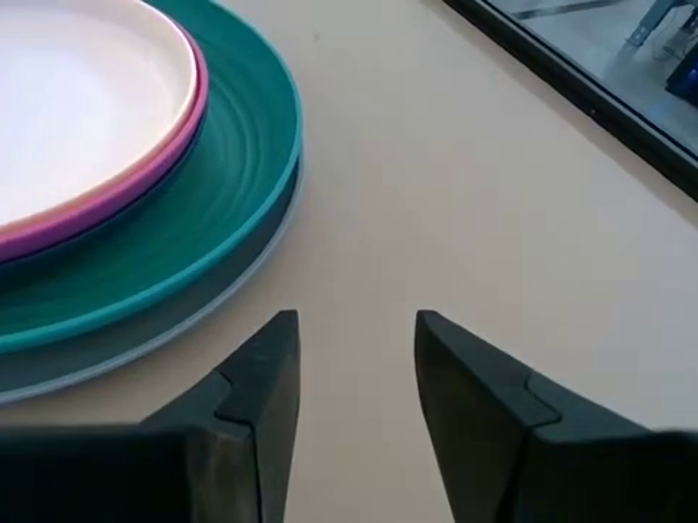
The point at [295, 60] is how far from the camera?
Along the camera's viewing axis, the point at [295, 60] is 0.331 m out.
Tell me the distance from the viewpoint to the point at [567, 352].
The point at [567, 352] sits 0.225 m from the camera.
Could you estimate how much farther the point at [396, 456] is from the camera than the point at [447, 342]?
The depth of the point at [396, 456] minus the depth of the point at [447, 342] comes out to 0.089 m.
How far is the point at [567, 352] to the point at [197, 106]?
Measured point to point, the point at [567, 352] and the point at [197, 106] are 0.200 m apart.
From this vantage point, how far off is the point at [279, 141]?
The distance between the lens and the point at [279, 141] is 0.227 m.
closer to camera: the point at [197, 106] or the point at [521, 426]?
Of the point at [197, 106] and the point at [521, 426], the shallower in depth is the point at [521, 426].
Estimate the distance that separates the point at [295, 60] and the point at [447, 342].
From the point at [295, 60] to the point at [447, 342] it is 0.295 m.
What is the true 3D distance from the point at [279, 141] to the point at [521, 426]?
The real-world distance between the point at [279, 141] and the point at [521, 426] is approximately 0.190 m.
